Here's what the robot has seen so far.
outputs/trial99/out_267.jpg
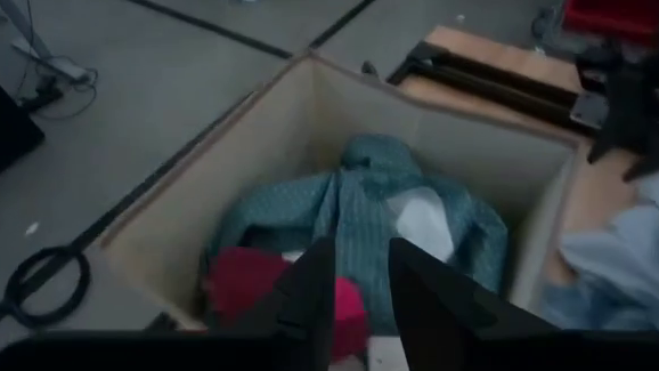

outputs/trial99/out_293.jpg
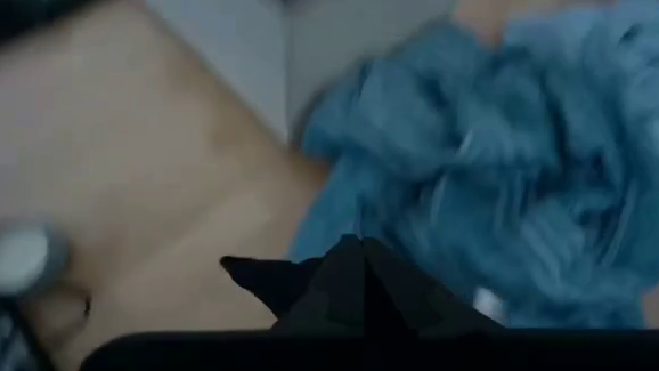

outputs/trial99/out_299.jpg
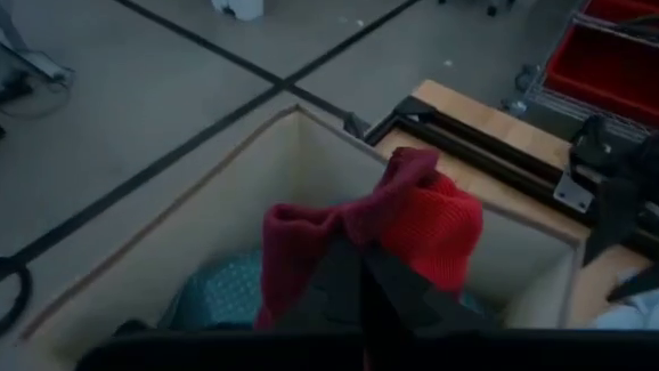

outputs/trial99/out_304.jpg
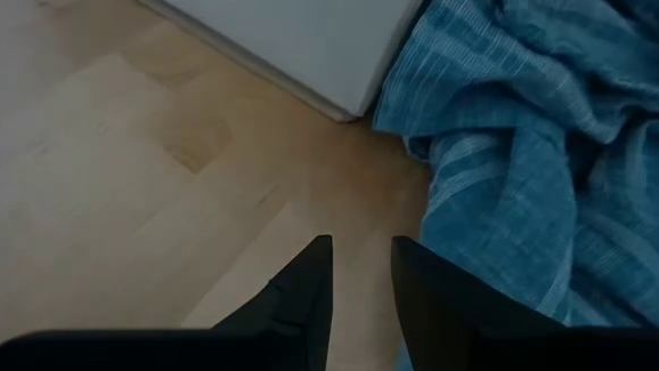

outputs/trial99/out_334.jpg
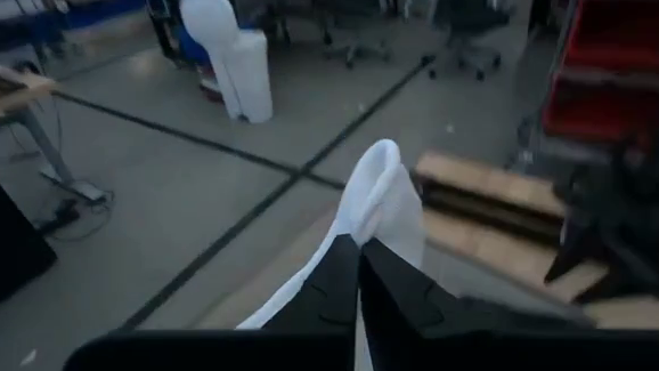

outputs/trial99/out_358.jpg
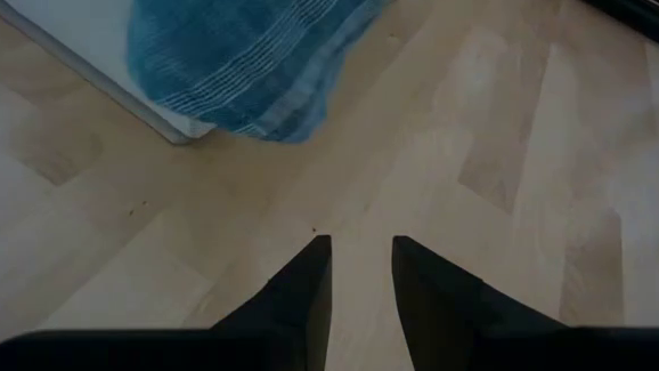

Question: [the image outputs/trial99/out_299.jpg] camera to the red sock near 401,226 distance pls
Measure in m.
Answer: Around 0.10 m.

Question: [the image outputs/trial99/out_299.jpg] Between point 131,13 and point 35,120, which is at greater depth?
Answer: Point 131,13.

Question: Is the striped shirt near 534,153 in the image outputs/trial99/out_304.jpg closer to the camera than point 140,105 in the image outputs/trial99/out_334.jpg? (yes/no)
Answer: Yes.

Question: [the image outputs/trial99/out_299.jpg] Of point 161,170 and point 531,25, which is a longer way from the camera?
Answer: Point 531,25.

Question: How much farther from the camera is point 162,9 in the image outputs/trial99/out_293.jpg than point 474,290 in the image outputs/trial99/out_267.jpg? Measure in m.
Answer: 0.34 m.

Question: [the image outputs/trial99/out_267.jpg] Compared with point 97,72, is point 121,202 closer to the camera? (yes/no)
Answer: Yes.

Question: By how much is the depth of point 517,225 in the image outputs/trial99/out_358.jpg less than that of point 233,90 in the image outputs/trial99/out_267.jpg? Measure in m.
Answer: 1.63 m.

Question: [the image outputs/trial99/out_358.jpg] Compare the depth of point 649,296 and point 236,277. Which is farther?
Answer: Point 649,296.

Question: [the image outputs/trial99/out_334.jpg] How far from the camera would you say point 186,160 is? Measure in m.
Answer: Around 2.38 m.

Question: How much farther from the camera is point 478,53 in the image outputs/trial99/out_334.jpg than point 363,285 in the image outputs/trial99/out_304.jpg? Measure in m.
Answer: 3.06 m.

